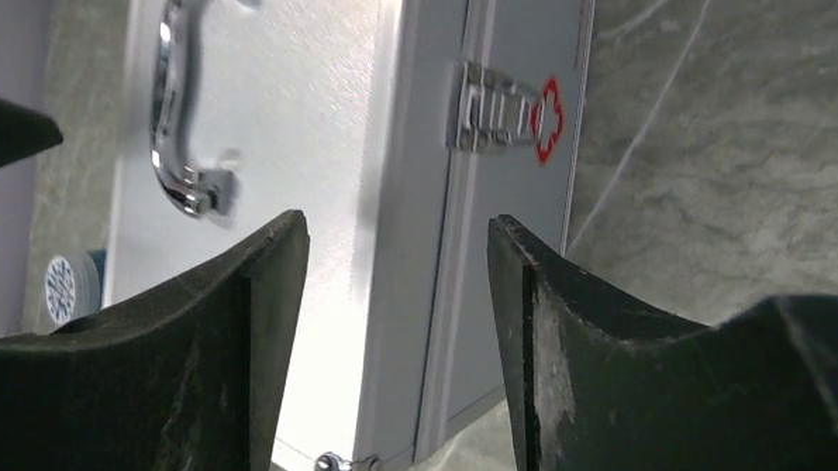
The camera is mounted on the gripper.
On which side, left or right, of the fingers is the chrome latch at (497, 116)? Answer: right
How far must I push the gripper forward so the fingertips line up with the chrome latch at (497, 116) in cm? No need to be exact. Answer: 6cm
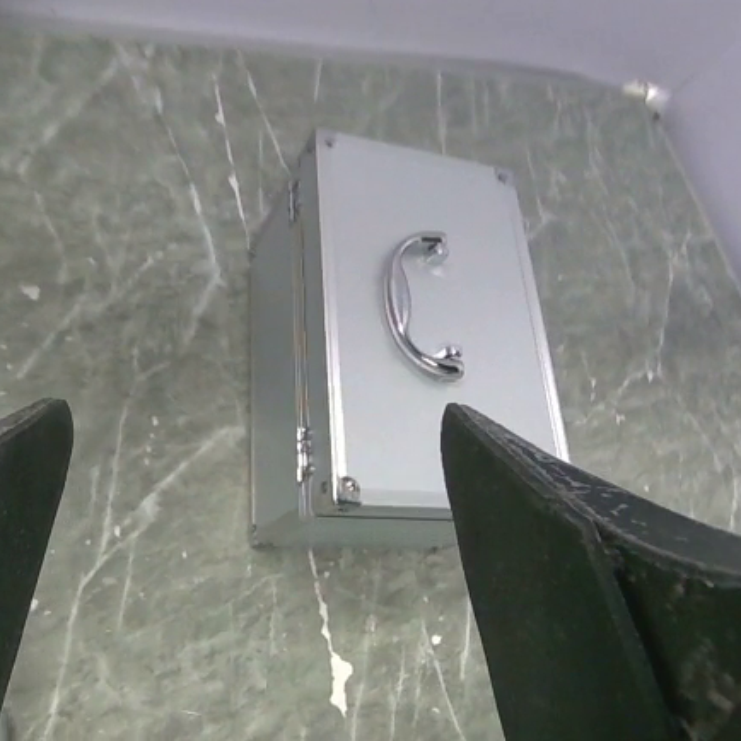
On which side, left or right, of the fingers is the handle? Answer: right
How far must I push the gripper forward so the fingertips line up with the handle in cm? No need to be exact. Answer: 16cm
